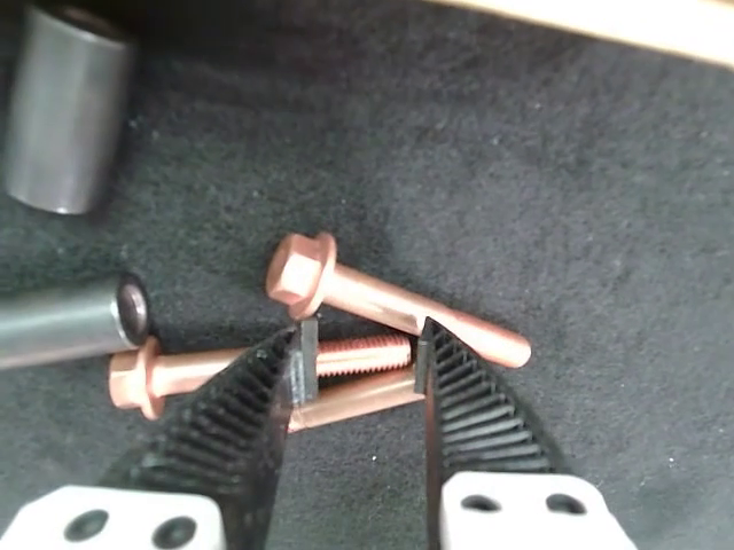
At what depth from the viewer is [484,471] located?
83 millimetres

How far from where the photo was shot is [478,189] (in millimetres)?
127

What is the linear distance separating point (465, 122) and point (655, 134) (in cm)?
4.5

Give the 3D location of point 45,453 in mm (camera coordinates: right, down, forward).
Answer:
(-95, 57, 159)

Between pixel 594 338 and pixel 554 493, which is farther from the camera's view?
pixel 594 338

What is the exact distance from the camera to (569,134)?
0.401 ft

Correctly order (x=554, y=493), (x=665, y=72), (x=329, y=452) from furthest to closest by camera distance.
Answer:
1. (x=329, y=452)
2. (x=665, y=72)
3. (x=554, y=493)

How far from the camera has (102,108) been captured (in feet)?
0.35

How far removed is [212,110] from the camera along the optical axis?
11.8 centimetres

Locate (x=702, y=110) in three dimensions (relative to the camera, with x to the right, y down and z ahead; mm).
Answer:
(79, -36, 120)

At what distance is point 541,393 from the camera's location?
154 millimetres

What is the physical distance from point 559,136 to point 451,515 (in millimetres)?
88

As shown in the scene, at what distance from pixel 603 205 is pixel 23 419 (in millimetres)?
172

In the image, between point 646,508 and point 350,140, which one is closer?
point 350,140

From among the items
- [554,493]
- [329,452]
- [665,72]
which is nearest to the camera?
[554,493]

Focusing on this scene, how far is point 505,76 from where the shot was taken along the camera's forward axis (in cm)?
11.6

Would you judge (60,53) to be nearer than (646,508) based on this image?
Yes

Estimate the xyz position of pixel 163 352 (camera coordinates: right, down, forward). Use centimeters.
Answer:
(-5.4, 2.4, 14.4)

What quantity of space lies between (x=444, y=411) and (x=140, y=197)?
86 millimetres

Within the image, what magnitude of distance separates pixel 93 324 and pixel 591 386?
13.5 centimetres

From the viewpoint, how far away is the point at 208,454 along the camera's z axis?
0.294ft

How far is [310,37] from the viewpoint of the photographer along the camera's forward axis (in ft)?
0.36

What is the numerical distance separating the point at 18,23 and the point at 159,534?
0.10 meters
